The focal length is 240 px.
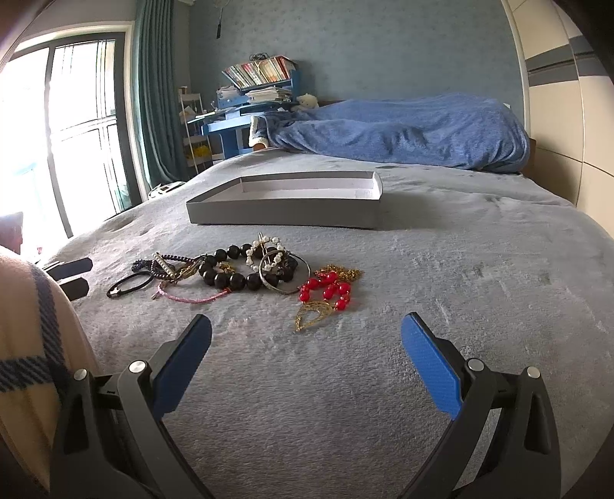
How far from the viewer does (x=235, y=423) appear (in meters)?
0.091

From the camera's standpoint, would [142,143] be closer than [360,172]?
No

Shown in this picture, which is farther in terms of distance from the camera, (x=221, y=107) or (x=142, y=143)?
(x=221, y=107)

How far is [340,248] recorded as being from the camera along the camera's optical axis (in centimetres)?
24.8

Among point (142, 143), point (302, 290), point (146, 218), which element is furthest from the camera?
point (142, 143)

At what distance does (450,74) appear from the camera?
1131mm

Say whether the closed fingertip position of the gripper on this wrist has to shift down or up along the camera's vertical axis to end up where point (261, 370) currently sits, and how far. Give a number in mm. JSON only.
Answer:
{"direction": "down", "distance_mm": 31}

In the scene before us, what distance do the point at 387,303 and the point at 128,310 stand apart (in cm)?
22.5

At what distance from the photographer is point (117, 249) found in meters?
0.304

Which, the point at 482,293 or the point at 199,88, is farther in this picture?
the point at 199,88

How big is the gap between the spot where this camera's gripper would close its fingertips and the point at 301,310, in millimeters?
39

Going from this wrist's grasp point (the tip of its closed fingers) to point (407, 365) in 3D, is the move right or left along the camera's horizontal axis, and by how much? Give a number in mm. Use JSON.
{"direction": "right", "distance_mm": 58}

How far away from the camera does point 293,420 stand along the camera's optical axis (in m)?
0.093

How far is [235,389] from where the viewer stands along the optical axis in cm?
10.9

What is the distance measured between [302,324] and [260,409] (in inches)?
2.62

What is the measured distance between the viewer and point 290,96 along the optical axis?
1.488 meters

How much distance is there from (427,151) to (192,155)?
6.961 ft

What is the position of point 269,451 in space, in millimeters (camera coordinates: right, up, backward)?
(-16, -91, -78)

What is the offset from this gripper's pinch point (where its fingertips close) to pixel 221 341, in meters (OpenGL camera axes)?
(-0.056, -0.023, -0.013)

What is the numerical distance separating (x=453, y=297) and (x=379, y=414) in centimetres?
11.5

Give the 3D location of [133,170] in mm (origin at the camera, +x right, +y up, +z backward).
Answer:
(-1615, 773, -1711)

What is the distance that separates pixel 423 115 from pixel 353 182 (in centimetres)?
85.4

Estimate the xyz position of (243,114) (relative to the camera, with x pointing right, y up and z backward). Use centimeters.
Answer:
(-44.5, 101.2, -149.2)

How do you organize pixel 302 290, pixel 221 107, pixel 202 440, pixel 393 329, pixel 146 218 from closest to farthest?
pixel 202 440, pixel 393 329, pixel 302 290, pixel 146 218, pixel 221 107

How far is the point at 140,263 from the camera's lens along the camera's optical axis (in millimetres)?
243

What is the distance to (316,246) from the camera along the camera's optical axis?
0.256m

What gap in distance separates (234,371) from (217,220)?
0.264 m
